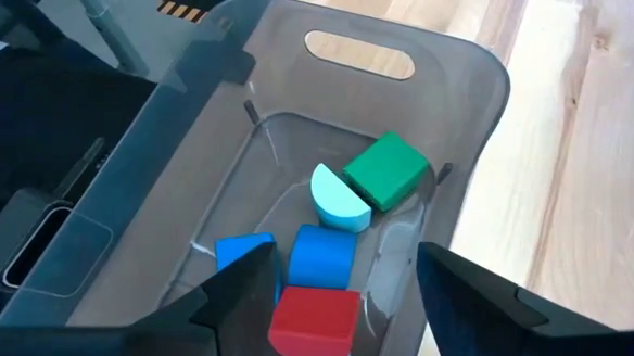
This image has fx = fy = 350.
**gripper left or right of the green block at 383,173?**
left

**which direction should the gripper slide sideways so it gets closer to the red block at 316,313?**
left

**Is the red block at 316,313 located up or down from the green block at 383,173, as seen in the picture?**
down

